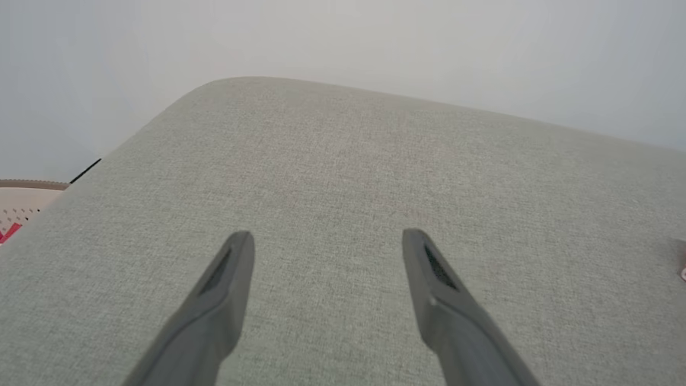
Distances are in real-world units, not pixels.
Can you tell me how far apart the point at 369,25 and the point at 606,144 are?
361 mm

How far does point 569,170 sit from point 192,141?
348 millimetres

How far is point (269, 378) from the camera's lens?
18.9cm

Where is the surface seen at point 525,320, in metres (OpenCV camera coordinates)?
(0.108, 0.076, 0.225)

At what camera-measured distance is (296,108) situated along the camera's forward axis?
1.348 ft

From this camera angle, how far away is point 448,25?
0.555 metres

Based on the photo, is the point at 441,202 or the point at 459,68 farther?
the point at 459,68

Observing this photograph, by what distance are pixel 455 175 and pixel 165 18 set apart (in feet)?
1.735

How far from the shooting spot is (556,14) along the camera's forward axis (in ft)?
1.740

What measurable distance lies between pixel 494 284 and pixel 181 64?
0.601 metres

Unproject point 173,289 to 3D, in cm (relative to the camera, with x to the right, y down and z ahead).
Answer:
(-10.0, 5.7, 21.8)

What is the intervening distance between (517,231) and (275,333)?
0.612ft

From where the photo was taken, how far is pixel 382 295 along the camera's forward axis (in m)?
0.230

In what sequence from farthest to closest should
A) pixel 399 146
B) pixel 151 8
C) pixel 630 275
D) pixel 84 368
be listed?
pixel 151 8, pixel 399 146, pixel 630 275, pixel 84 368

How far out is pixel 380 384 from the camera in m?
0.193

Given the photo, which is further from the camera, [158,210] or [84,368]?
[158,210]

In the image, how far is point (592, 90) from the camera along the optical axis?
0.587m

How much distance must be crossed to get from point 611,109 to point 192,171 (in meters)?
0.642

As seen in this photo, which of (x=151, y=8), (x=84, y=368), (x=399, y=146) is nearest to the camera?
(x=84, y=368)

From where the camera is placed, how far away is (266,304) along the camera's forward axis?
21.8 centimetres

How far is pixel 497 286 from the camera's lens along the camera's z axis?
24.1 cm

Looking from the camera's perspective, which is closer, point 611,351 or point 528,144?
point 611,351

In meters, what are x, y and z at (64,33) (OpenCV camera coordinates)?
(-0.475, -0.271, 0.601)
